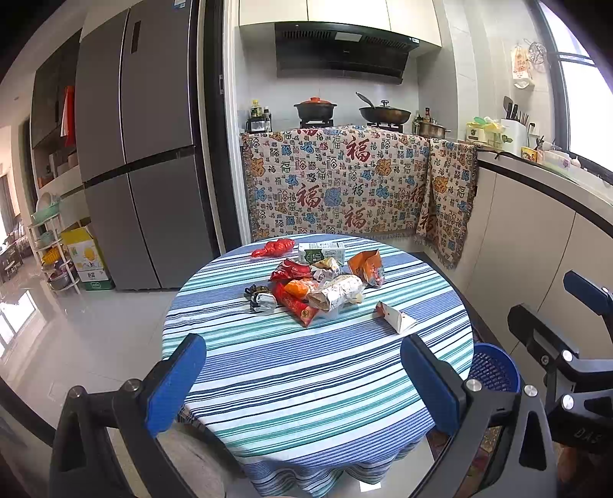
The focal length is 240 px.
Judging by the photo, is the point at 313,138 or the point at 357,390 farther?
the point at 313,138

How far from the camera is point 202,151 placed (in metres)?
0.913

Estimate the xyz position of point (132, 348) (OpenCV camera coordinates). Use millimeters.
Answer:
(-878, 435, 923)

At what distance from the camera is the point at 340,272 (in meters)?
0.527

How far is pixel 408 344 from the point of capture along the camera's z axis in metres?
0.099

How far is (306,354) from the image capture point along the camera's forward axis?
36.6 cm

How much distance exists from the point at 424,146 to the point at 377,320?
105.2 cm

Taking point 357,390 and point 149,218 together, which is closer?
point 357,390

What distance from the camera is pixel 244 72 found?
1027 millimetres

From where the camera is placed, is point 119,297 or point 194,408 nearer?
point 194,408

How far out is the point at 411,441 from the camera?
225 mm

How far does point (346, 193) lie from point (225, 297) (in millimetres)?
853

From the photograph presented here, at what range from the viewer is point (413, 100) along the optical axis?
133.4 cm

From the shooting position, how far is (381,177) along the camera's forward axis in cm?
108.5

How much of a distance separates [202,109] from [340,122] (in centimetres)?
102.2

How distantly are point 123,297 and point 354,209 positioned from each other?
1587 millimetres

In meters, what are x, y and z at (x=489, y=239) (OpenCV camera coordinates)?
(0.811, -0.108, 0.772)

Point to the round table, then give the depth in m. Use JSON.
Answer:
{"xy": [314, 387], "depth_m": 0.310}
